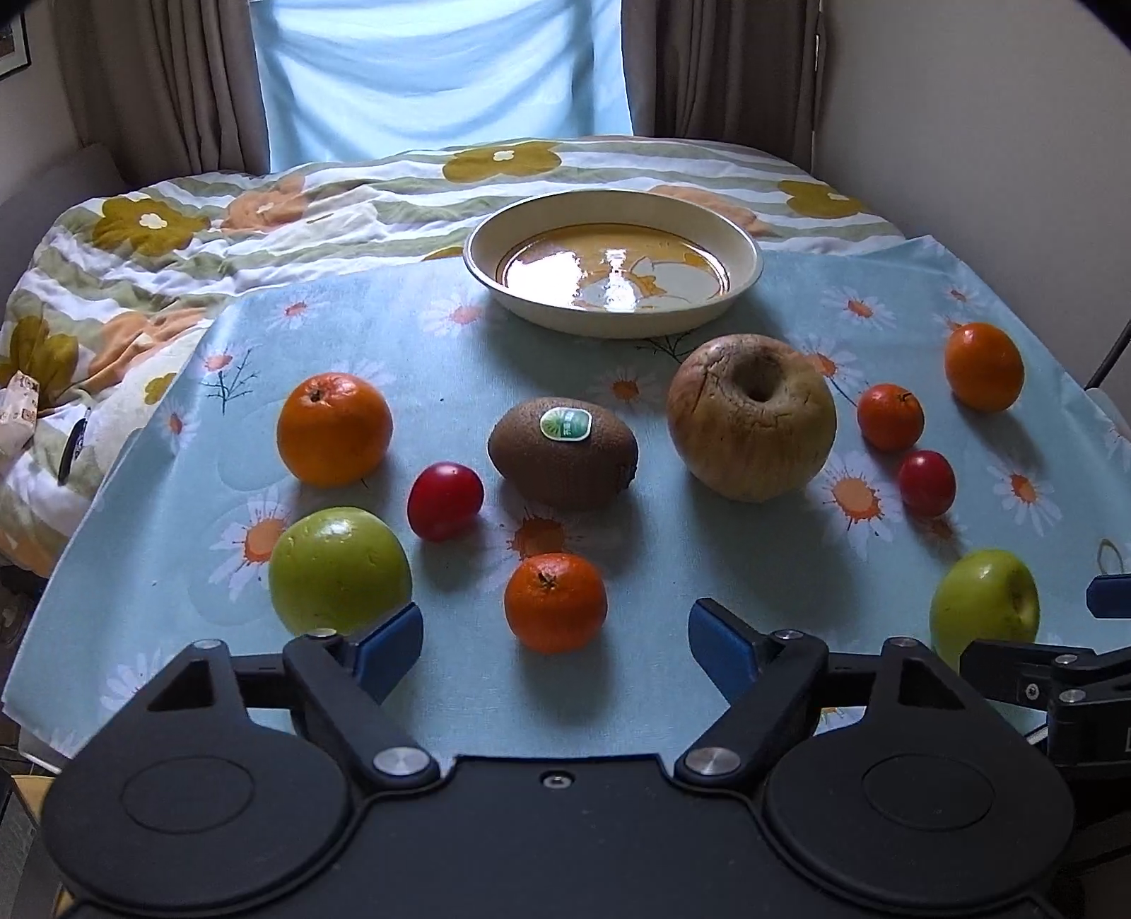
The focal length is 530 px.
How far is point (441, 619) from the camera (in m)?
0.197
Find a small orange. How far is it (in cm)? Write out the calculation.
Location: (555, 604)
Endpoints: (505, 610), (605, 595)
Span in the image = √((605 − 505)² + (610 − 595)²) = 101 px
Actual span ≈ 3.5 cm
Depth = focal length × actual span / span in the image = 530 × 3.5 / 101 = 18.4 cm
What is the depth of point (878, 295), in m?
0.341
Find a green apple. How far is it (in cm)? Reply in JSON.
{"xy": [339, 572], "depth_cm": 16.1}
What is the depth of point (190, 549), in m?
0.219
